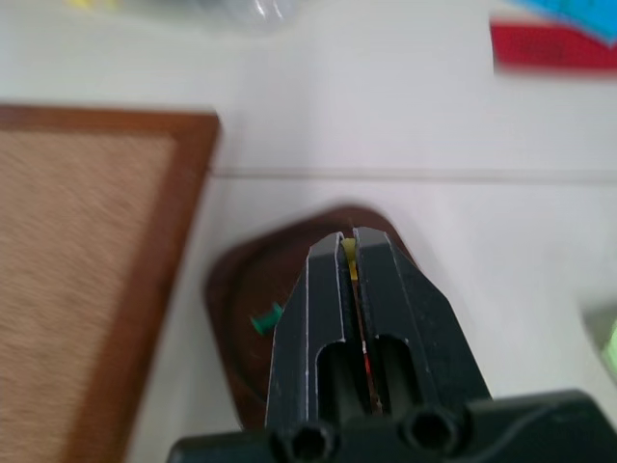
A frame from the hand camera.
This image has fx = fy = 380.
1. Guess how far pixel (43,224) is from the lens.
165 mm
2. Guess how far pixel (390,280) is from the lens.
72 mm
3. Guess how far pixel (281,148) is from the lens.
199 mm
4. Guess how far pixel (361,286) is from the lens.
72 mm
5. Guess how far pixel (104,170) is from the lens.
178 mm
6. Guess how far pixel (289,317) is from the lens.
70 mm
